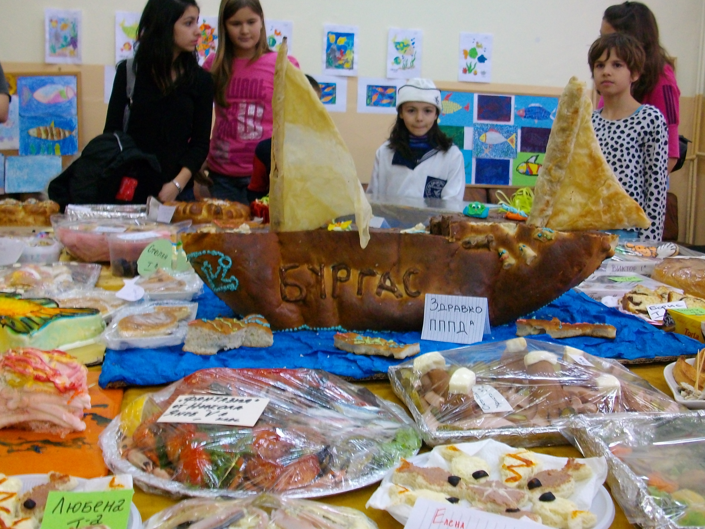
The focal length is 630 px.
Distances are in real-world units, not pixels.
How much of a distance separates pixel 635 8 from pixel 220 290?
3.09 meters

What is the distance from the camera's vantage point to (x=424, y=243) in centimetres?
199

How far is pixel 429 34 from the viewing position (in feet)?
18.4

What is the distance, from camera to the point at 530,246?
201 cm

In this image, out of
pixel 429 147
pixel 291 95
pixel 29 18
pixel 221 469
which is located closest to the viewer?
pixel 221 469

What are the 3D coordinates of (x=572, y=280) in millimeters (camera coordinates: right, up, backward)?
(722, -52, -2038)

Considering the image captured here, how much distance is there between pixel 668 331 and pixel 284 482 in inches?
62.8

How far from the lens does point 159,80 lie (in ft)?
12.0

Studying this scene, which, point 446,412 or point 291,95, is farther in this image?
point 291,95

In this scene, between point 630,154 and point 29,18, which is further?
point 29,18

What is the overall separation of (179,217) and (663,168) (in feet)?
8.66

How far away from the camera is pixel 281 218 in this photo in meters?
1.98

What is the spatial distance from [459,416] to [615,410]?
0.37 meters

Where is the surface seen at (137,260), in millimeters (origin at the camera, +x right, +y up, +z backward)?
(-900, 16, -2667)

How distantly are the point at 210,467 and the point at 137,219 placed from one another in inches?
95.1

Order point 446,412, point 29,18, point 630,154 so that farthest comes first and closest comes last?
point 29,18
point 630,154
point 446,412

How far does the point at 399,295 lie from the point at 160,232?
1354 millimetres

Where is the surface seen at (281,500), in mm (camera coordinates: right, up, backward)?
(-114, -381, -1023)

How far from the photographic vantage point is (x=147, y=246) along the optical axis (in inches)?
103

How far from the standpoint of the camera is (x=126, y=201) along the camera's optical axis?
3.78 meters

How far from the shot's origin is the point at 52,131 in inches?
207

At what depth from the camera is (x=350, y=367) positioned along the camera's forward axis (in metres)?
1.73

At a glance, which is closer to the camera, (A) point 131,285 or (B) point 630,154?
(A) point 131,285
